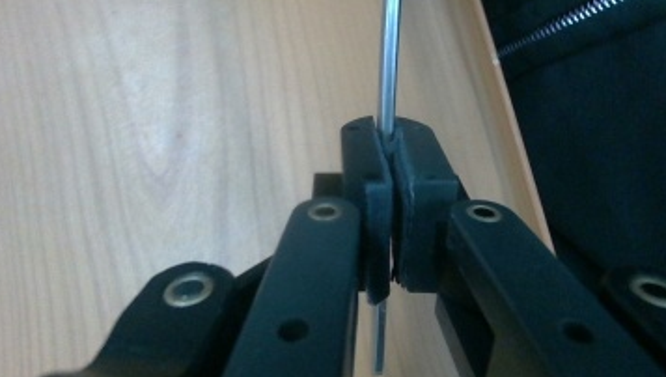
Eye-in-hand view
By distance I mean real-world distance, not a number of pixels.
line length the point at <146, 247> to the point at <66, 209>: 3.5 cm
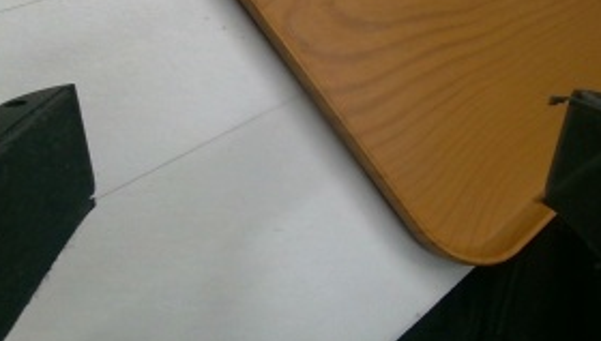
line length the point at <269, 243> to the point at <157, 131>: 6.4 cm
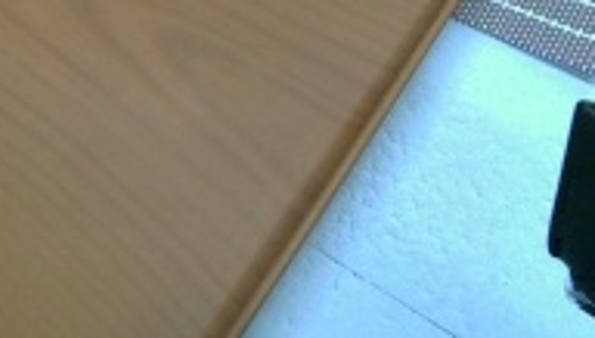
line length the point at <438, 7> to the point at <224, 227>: 9.9 cm
